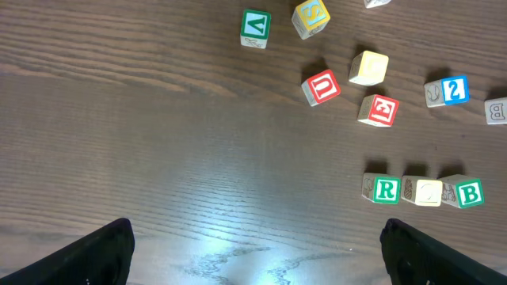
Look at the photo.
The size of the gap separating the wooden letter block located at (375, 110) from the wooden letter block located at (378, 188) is 5cm.
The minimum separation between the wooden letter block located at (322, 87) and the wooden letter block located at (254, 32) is 6cm.
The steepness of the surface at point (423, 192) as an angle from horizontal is 2 degrees.
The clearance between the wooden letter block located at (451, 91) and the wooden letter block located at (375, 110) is 5cm.
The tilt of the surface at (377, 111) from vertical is 89 degrees.
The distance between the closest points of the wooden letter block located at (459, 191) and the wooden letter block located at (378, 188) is 6cm.
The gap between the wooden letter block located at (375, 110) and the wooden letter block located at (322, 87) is 3cm.
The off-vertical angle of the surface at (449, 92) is 90 degrees.
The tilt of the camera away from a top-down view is 2 degrees.
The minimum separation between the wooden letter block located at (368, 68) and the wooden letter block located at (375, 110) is 1cm.
